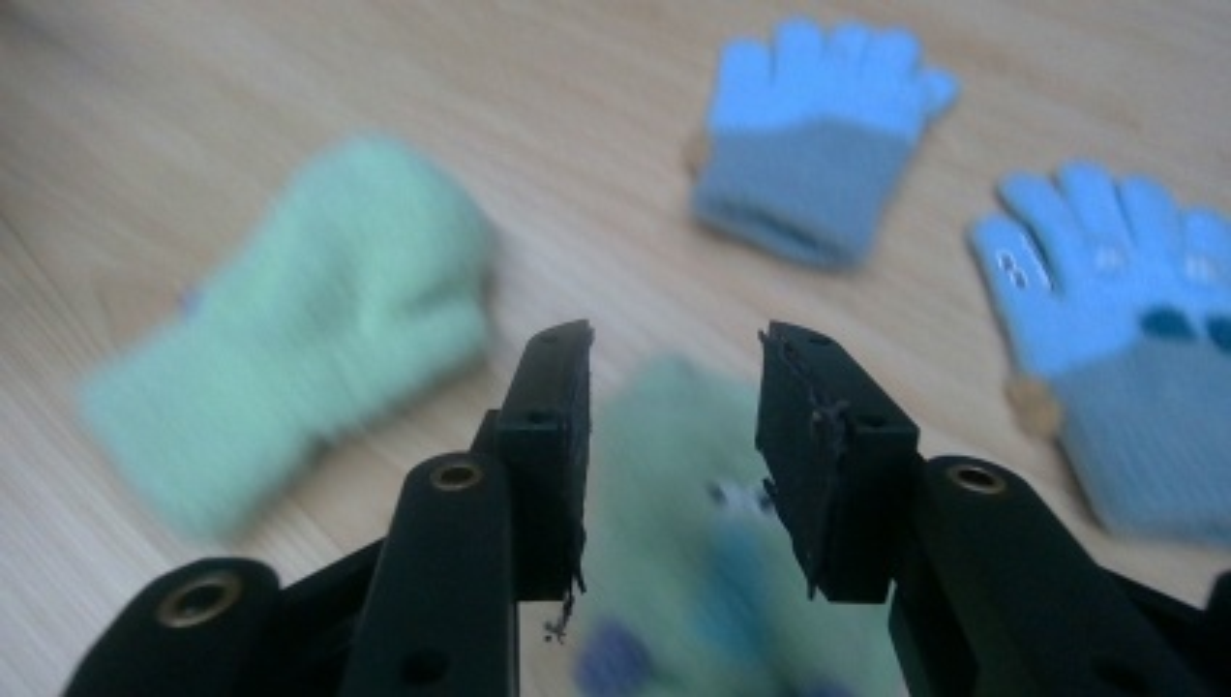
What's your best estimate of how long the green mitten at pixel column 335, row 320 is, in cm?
10.9
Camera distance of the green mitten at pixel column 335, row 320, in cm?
16.4
